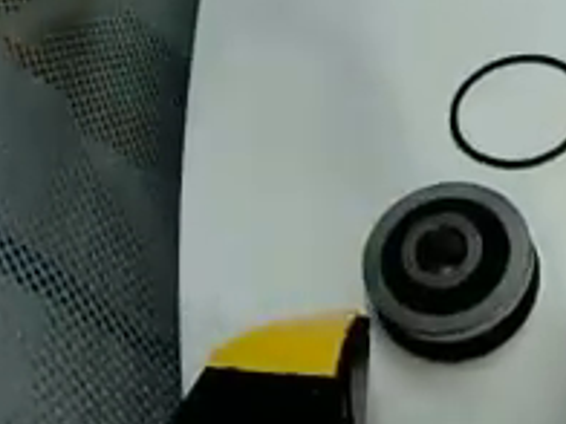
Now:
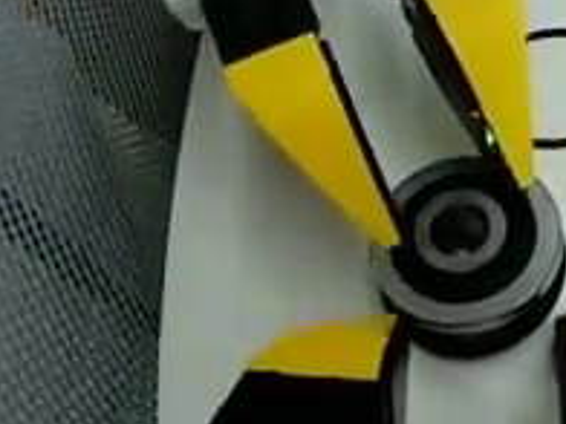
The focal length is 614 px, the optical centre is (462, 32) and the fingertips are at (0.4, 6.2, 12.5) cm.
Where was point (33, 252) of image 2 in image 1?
[55, 299]
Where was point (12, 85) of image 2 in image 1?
[16, 141]
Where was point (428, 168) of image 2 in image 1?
[411, 196]
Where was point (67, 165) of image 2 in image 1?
[78, 214]
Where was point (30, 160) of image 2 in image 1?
[42, 213]
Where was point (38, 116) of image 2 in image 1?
[45, 169]
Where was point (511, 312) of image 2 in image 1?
[491, 320]
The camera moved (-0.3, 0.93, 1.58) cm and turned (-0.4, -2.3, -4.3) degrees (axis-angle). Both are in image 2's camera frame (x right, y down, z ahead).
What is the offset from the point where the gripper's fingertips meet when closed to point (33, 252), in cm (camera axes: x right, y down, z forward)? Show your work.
Match in image 1: (55, 299)
Lens distortion: too large to triangulate
Estimated depth ≈ 14.3 cm
Right of the camera ≈ -12.9 cm
Down from the camera ≈ 6.6 cm
From the fingertips = (right, down, depth) - fingertips = (-12.9, 6.6, 14.3) - (0.4, 6.2, 12.5) = (-13.3, 0.4, 1.8) cm
Between the fingers? no
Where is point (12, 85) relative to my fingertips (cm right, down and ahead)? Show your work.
Match in image 1: (16, 141)
Lens distortion: too large to triangulate
Estimated depth ≈ 16.2 cm
Right of the camera ≈ -14.8 cm
Down from the camera ≈ 1.7 cm
From the fingertips = (right, down, depth) - fingertips = (-14.8, 1.7, 16.2) - (0.4, 6.2, 12.5) = (-15.2, -4.5, 3.7) cm
Between the fingers? no
